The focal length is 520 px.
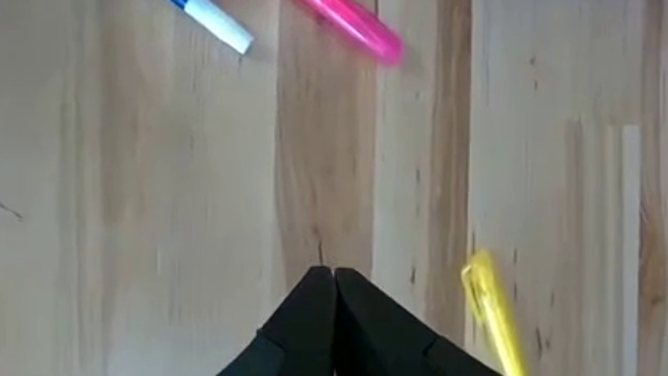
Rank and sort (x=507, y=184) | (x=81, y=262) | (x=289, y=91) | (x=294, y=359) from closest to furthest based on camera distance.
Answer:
(x=294, y=359), (x=81, y=262), (x=289, y=91), (x=507, y=184)

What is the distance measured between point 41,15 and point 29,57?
0.70 inches

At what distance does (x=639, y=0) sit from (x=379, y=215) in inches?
6.55

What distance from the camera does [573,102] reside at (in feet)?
0.833

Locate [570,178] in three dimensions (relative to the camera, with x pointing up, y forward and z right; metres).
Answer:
(0.004, 0.252, 0.109)

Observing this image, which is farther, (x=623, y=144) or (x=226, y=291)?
(x=623, y=144)

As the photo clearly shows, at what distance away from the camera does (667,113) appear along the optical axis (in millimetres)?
265

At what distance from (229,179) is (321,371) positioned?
0.528 feet

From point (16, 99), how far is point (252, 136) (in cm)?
9.5

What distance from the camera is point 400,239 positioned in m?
0.232

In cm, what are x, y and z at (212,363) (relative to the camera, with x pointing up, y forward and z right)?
(-7.3, 21.1, -5.1)

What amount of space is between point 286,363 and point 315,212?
16.0 cm

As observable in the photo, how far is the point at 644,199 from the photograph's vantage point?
26.0 cm

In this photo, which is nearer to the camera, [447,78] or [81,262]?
[81,262]

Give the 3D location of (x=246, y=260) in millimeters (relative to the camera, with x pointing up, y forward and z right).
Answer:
(-30, 216, -37)

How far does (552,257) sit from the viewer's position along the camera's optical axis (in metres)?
0.248

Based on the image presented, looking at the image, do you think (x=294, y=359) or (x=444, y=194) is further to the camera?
(x=444, y=194)

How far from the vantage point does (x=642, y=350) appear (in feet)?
0.840

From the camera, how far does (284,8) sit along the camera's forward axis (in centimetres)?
22.5

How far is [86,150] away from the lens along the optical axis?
0.204m

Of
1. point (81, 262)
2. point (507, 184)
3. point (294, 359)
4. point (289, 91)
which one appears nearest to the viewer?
point (294, 359)

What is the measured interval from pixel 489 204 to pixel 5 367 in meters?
0.215

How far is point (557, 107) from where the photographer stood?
252 millimetres
